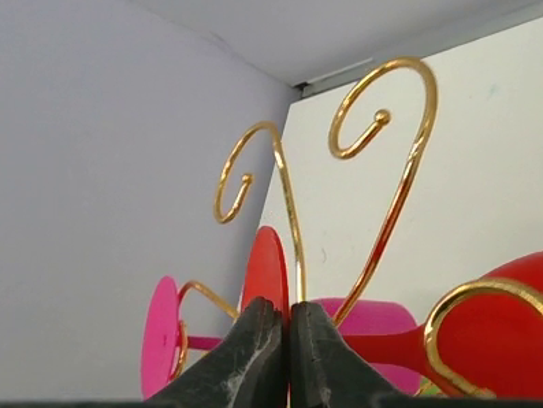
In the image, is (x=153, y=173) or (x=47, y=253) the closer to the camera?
(x=47, y=253)

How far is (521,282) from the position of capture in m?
0.172

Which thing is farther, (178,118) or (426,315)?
(178,118)

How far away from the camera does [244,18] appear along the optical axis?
0.833 meters

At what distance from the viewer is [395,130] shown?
2.368 feet

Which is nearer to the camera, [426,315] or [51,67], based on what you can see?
[426,315]

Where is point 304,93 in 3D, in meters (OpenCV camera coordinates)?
(0.061, -0.201, 0.998)

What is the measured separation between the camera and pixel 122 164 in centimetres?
84.8

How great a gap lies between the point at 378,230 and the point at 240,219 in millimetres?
339

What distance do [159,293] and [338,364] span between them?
259 mm

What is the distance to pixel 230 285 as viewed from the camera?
95.0cm

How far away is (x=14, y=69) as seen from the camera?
30.25 inches

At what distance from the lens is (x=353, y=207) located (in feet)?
2.431

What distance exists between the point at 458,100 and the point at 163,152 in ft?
1.539

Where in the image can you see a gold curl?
(397, 204)

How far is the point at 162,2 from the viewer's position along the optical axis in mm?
842

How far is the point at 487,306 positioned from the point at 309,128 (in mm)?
759

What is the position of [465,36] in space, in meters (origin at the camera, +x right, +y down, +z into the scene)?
(0.247, -0.212, 0.682)
